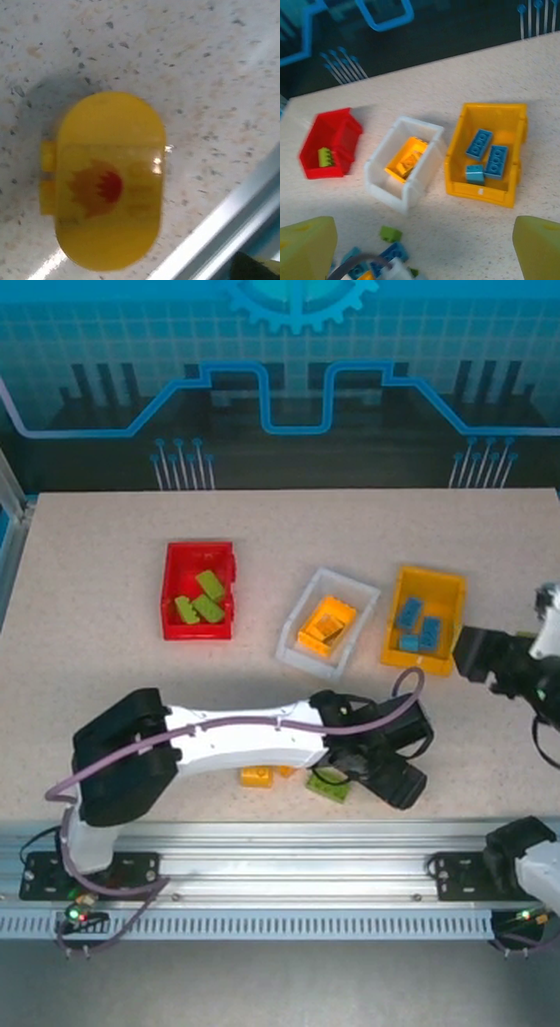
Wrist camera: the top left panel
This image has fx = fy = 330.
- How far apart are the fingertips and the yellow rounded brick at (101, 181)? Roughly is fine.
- 0.03 m.
